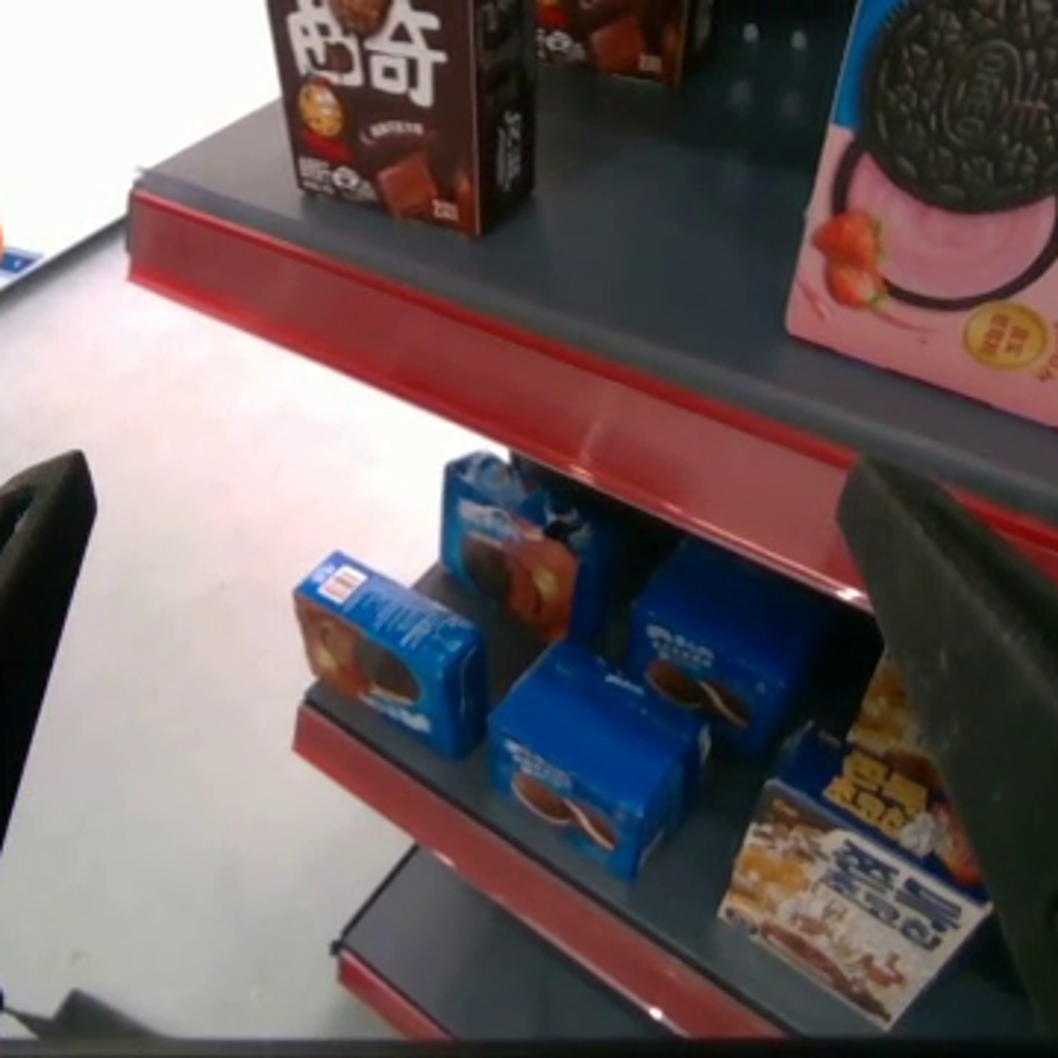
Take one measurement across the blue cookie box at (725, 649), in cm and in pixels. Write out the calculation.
Real span ≈ 11.1 cm
Edges: (635, 609), (802, 683)
Apparent span = √((802 - 635)² + (683 - 609)²) = 183 px
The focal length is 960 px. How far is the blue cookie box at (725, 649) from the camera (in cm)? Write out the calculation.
Depth = focal length × real span / apparent span = 960 × 11.1 / 183 = 58.2 cm
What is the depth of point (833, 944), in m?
0.517
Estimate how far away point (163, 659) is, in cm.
136.5
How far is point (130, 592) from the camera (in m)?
1.453
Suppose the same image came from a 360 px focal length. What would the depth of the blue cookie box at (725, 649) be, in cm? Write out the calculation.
Depth = focal length × real span / apparent span = 360 × 11.1 / 183 = 21.8 cm
